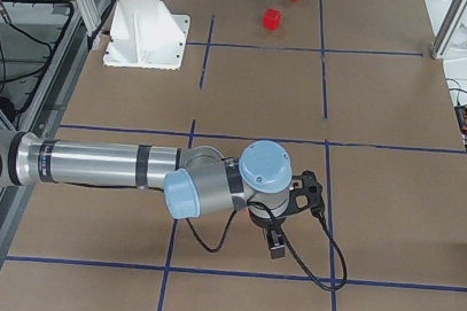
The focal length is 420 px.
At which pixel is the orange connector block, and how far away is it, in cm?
(466, 113), 138.7 cm
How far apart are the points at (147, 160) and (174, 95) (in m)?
0.637
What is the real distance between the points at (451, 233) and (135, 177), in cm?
80.8
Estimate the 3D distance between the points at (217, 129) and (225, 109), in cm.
7.9
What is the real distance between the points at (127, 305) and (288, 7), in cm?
118.6
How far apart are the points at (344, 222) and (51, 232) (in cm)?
75.2
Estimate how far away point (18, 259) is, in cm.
103.6
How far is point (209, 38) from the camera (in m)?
1.502
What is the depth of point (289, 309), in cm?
97.0
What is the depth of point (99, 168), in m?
0.732
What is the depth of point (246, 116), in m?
1.298
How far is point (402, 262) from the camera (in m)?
1.036
